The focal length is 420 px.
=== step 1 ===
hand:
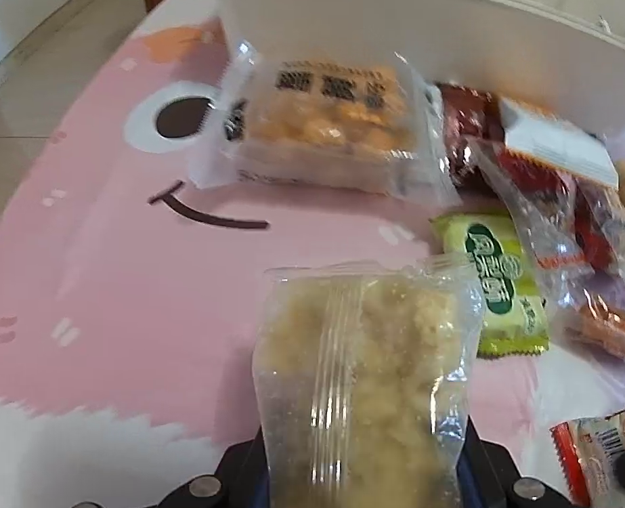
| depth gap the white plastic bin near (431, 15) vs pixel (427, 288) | 11 cm |
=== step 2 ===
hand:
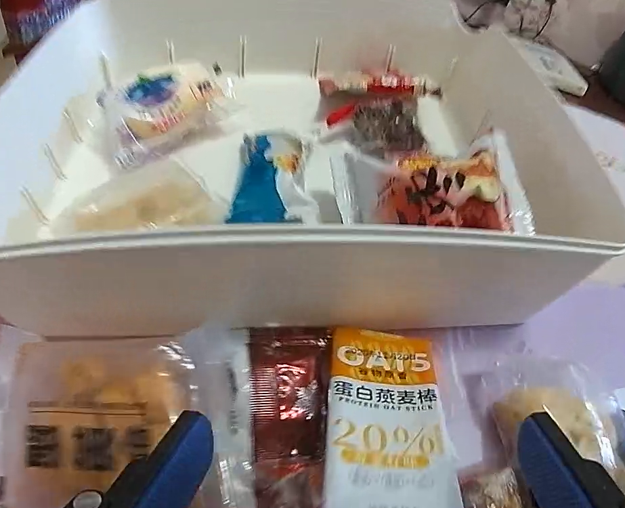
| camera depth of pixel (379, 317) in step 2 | 18 cm |
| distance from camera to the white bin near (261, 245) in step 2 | 13 cm |
